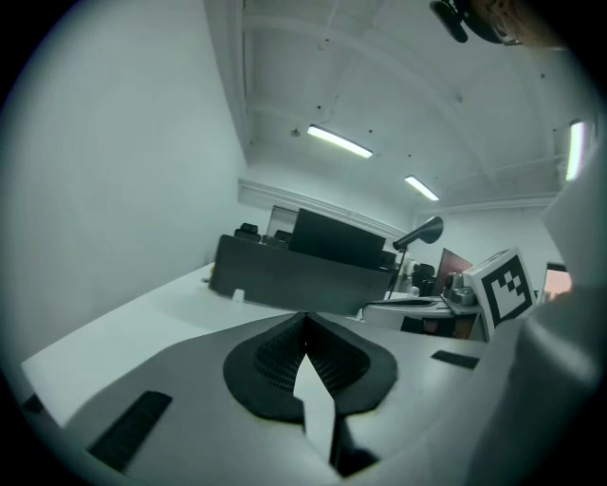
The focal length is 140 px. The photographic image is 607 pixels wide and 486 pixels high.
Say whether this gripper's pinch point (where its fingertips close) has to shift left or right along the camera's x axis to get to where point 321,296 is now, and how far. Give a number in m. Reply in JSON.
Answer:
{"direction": "right", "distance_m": 0.066}

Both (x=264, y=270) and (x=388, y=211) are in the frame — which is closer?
(x=264, y=270)

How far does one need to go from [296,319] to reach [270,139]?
4.05 metres

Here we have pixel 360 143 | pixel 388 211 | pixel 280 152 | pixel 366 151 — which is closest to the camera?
pixel 366 151

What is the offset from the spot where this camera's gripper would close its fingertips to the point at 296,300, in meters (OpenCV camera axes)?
(-0.044, 0.194, 0.467)

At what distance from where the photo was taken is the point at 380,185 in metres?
3.69

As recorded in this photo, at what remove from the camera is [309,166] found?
336.5 cm

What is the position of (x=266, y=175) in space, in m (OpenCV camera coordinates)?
(-0.920, -1.616, 3.220)

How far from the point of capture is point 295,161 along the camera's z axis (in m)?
3.30

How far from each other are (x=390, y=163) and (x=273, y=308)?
3.81 m

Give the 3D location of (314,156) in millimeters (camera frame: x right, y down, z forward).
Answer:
(243, -2225, 3386)

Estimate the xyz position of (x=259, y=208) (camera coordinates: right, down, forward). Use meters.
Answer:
(-1.148, -0.844, 3.462)

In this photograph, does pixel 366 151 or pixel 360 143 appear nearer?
pixel 366 151

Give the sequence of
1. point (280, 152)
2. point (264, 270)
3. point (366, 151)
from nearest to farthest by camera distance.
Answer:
point (264, 270)
point (366, 151)
point (280, 152)

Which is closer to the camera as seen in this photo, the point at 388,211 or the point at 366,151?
the point at 366,151

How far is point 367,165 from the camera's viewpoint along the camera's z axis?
3194 millimetres

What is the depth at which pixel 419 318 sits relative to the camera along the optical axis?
4.33 inches

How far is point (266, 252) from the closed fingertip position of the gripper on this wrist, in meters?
0.46

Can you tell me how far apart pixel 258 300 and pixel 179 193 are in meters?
1.47

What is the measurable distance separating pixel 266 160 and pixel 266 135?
649 millimetres

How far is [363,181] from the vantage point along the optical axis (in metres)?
3.61

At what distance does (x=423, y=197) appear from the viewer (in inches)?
139.10

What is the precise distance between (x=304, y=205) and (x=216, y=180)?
79.92 inches

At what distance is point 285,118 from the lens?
2.39 metres

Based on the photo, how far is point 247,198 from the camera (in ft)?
11.05

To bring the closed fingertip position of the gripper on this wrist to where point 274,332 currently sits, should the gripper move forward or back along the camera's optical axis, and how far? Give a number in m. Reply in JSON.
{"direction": "back", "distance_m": 0.035}

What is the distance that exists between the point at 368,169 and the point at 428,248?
2.75 meters
